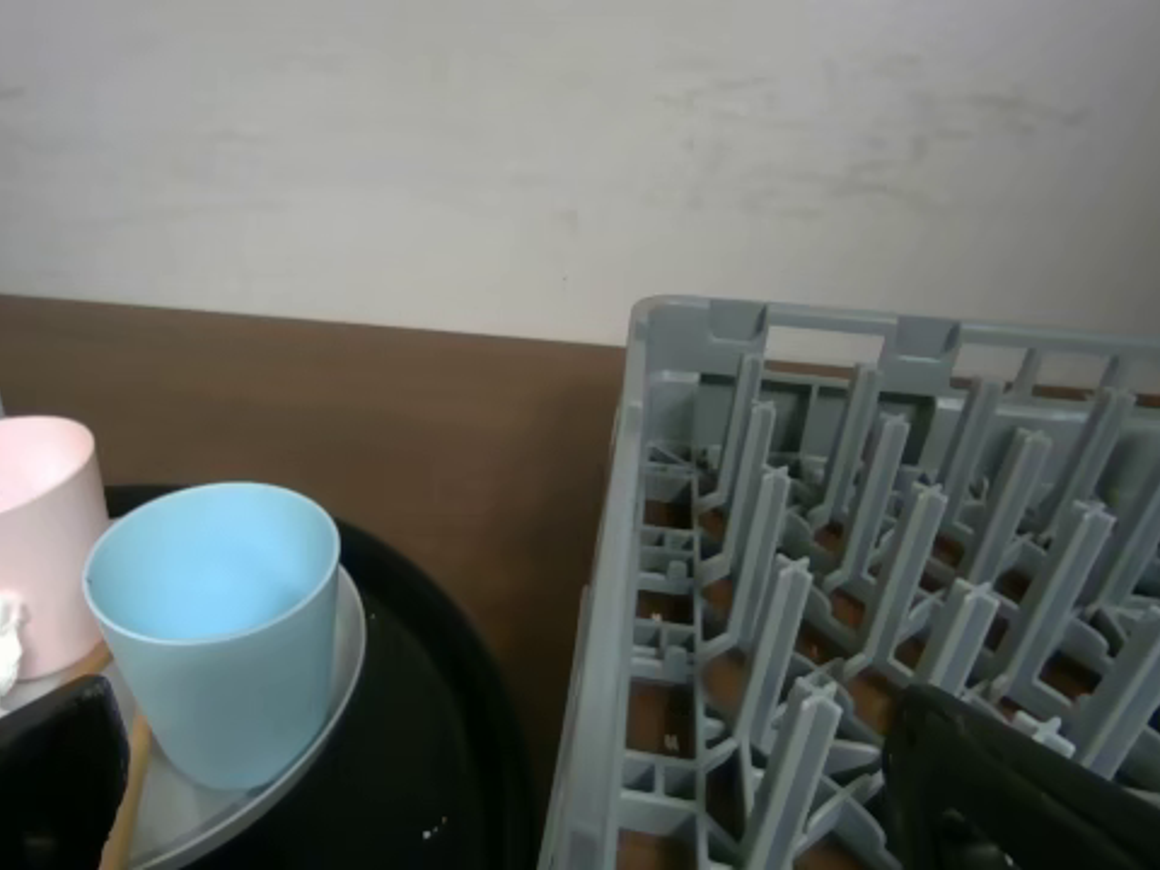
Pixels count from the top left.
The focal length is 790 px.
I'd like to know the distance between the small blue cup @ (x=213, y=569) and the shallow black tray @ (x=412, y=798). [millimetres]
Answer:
105 mm
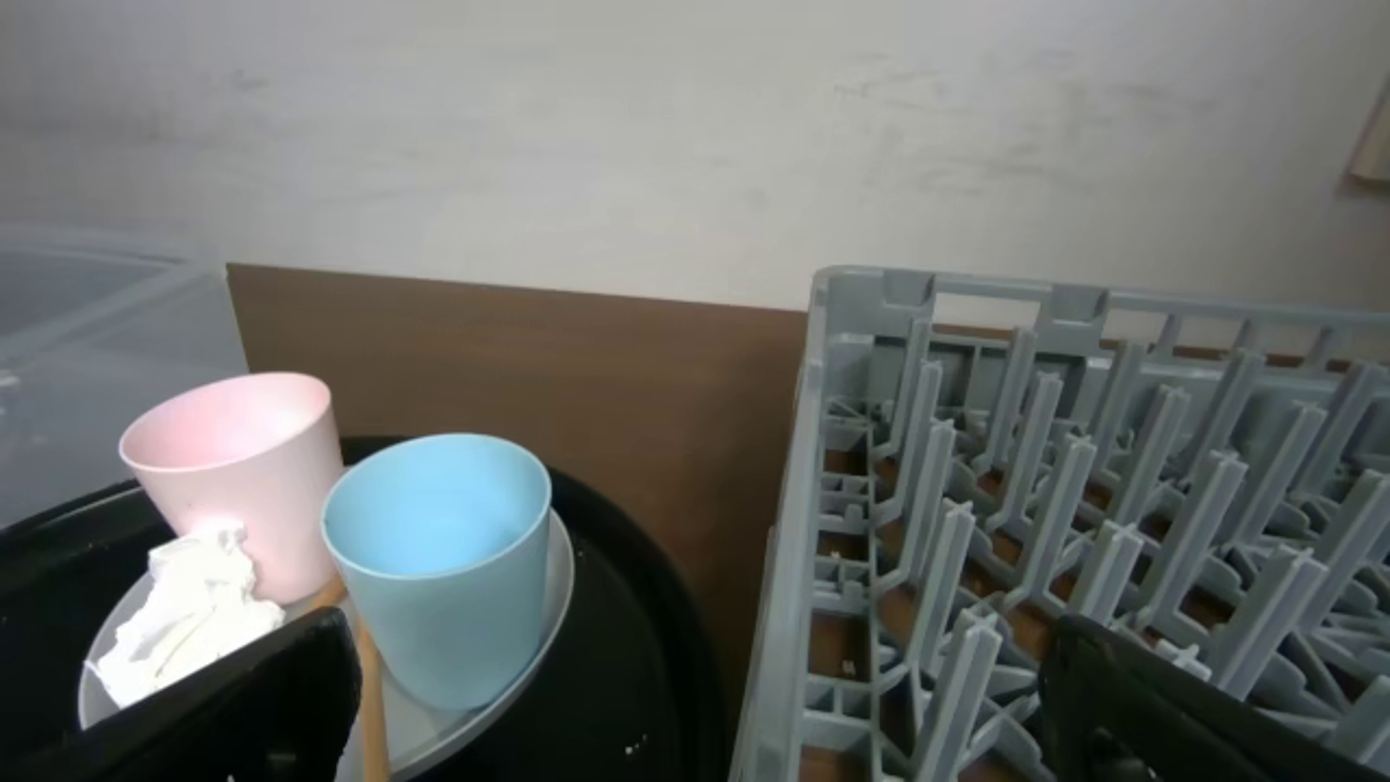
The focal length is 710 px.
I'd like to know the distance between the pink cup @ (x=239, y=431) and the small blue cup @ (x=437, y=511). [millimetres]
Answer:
113 mm
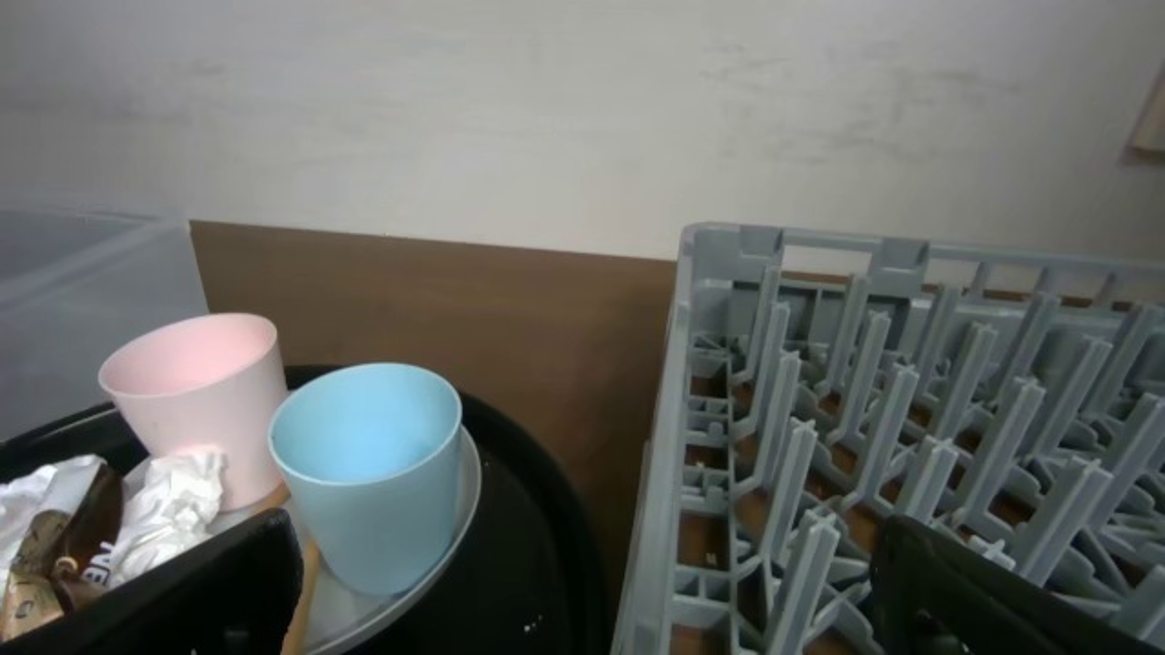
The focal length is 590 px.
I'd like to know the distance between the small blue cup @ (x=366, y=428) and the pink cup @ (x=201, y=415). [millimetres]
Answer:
73 mm
